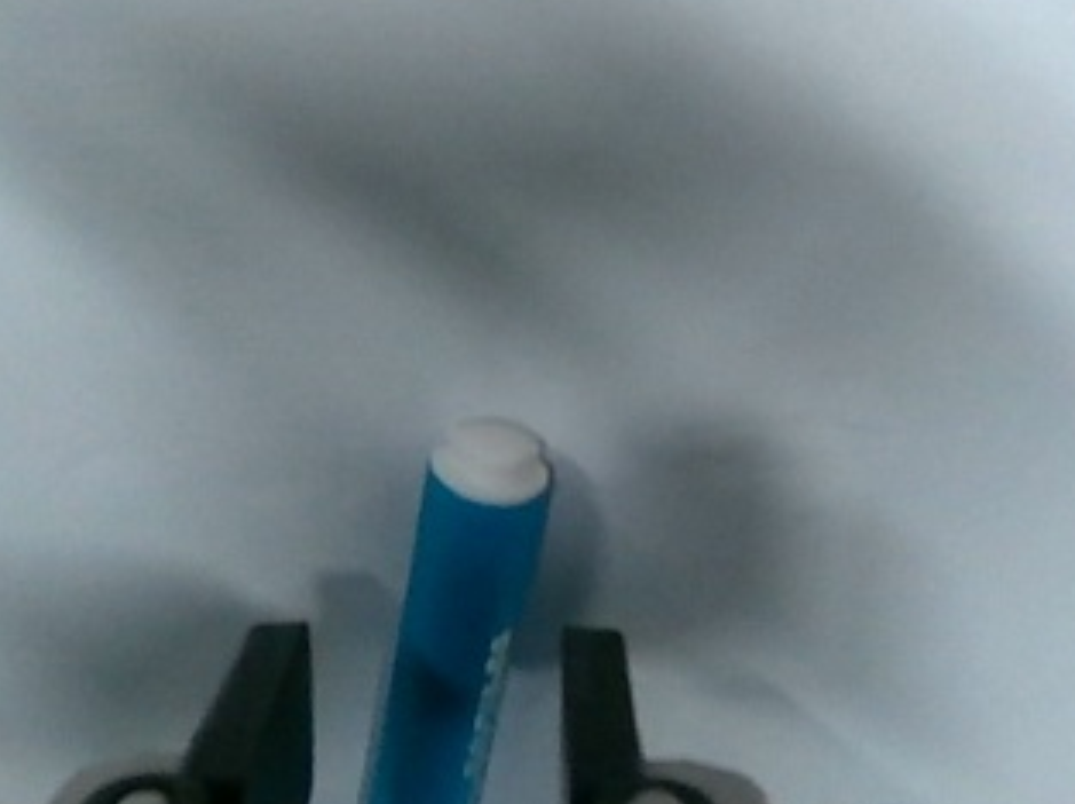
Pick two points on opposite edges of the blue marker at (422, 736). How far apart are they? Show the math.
Real size ≈ 1.6 cm
Edges: (374, 727), (489, 749)
Size in the image = √((489 − 374)² + (749 − 727)²) = 117 px
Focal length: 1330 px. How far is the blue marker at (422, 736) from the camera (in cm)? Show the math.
Distance = focal length × real size ÷ size in the image = 1330 × 1.6 ÷ 117 = 18.2 cm
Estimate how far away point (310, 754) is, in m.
0.165
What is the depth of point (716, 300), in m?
0.172
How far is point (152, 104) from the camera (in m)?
0.169
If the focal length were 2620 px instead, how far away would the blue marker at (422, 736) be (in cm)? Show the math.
Distance = focal length × real size ÷ size in the image = 2620 × 1.6 ÷ 117 = 35.8 cm
